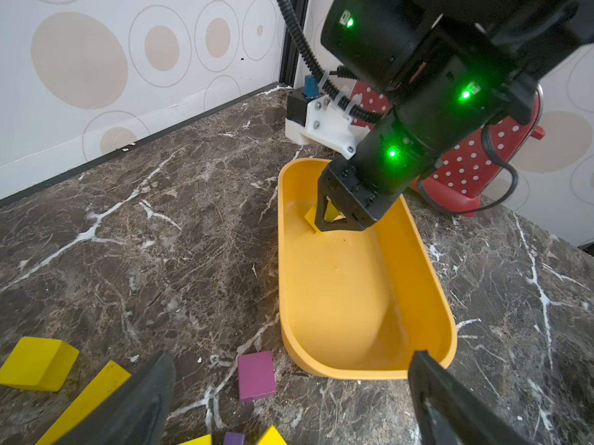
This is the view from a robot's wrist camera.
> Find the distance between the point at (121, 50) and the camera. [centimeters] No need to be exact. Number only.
34
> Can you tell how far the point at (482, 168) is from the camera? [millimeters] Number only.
362
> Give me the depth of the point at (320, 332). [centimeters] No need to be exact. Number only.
27
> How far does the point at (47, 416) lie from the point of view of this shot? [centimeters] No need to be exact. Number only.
19
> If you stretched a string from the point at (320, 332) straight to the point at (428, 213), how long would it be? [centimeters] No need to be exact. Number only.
28
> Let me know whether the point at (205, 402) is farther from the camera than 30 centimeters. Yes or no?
no
